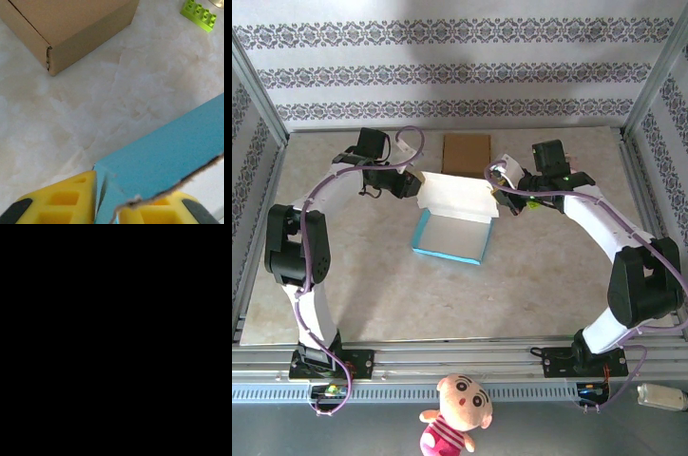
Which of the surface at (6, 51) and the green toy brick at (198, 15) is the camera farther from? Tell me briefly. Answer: The green toy brick at (198, 15) is more distant.
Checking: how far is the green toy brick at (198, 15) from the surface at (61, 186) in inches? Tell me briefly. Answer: I'd say 14.0in.
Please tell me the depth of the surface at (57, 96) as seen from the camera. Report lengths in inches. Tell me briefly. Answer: About 8.5in from the camera.
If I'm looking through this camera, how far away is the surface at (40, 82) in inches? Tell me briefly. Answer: The camera is 8.5in from the surface at (40, 82).
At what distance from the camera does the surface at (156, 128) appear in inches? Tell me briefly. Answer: I'd estimate 9.8in.
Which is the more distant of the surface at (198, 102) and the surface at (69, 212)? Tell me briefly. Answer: The surface at (198, 102) is farther.
